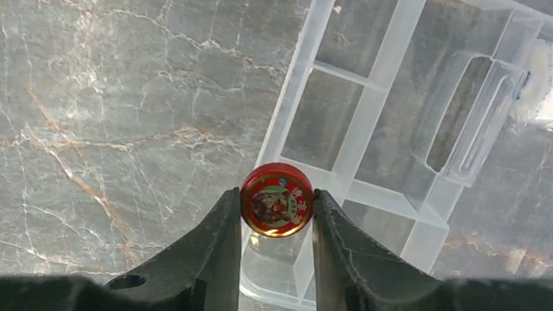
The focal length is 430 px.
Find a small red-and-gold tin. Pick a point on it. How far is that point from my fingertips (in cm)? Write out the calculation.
Where the fingertips would meet: pixel (277, 198), depth: about 15.0 cm
Small red-and-gold tin: pixel (277, 193), depth: about 14.3 cm
Ahead = object depth - fingertip depth = 14.3 - 15.0 = -0.7 cm
Right of the fingertips: about 0.0 cm
Down from the fingertips: about -0.3 cm
Distance = sqrt(ahead^2 + right^2 + down^2) = sqrt((-0.7)^2 + 0.0^2 + (-0.3)^2) = 0.8 cm
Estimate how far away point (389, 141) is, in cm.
19.7
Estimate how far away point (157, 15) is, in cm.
17.6
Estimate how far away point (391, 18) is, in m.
0.180
